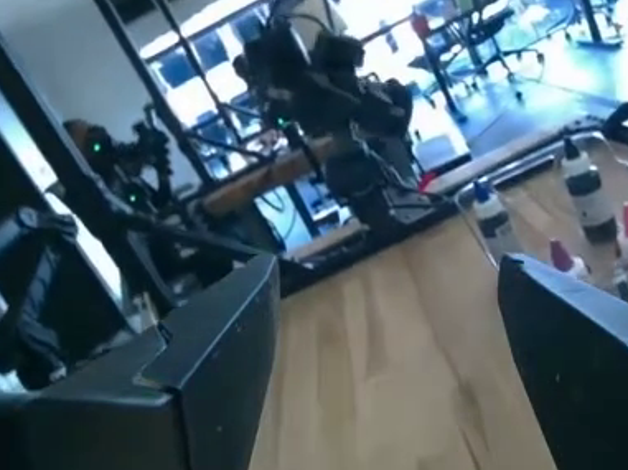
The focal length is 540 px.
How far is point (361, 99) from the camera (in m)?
0.612
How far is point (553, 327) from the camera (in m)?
0.086
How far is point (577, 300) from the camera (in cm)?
8.3
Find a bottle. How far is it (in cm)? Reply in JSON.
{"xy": [595, 218], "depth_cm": 55.3}
